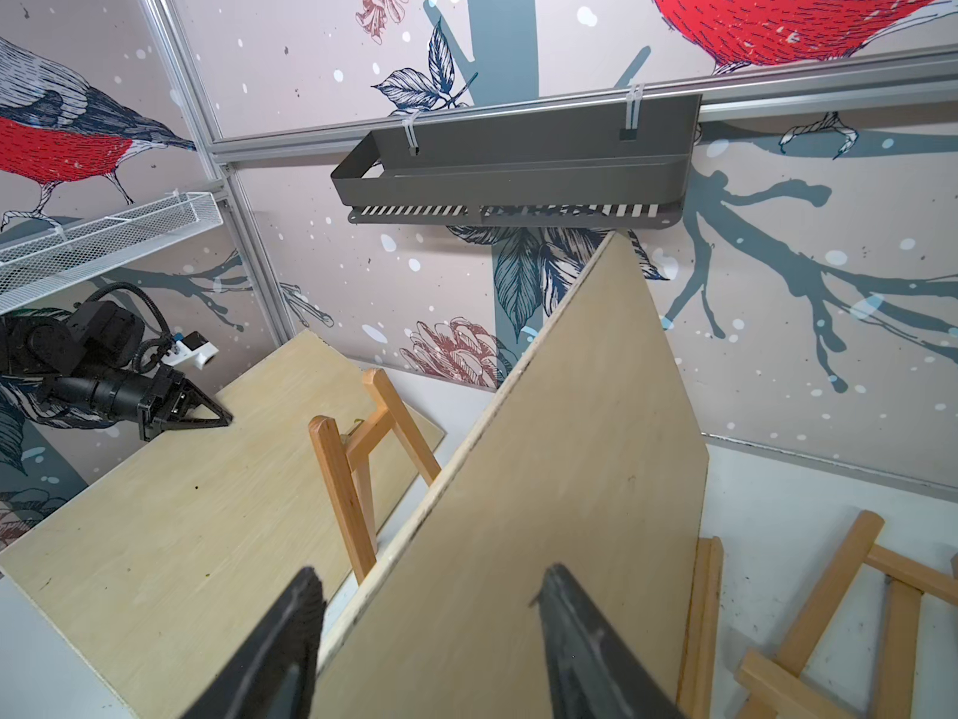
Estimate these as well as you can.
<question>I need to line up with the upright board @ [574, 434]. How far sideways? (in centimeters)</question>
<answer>10 right</answer>
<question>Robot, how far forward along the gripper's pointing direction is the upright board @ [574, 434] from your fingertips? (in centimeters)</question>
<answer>16</answer>
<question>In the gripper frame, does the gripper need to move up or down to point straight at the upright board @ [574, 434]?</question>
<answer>down</answer>
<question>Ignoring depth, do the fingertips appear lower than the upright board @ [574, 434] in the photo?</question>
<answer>yes</answer>
